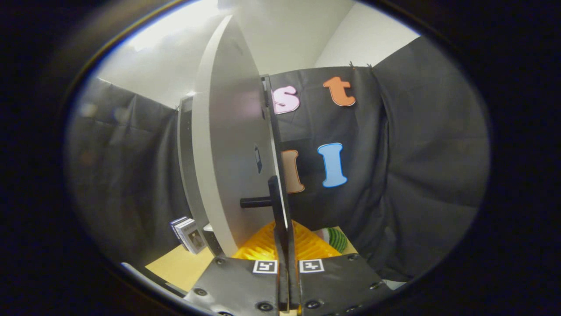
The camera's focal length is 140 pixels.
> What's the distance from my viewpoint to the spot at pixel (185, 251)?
234 millimeters
